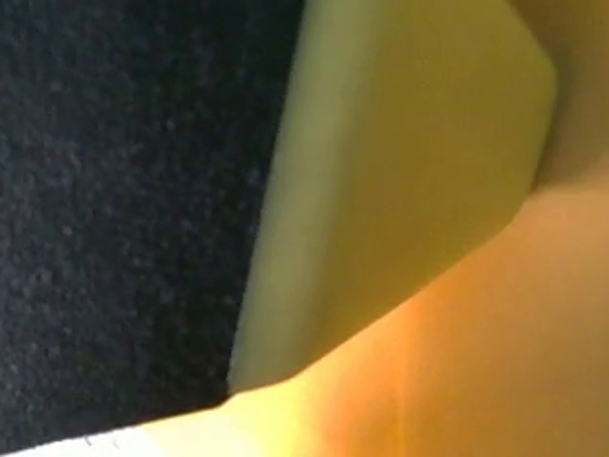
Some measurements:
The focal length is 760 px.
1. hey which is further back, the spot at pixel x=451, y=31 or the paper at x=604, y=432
paper at x=604, y=432
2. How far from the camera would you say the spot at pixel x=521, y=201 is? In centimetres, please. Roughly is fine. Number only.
8
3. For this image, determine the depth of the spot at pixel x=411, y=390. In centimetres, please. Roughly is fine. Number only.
9
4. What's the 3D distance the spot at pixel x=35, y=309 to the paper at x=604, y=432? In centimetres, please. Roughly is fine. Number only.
6
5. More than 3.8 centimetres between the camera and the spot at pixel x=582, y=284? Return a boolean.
true
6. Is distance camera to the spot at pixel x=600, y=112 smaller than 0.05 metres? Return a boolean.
false
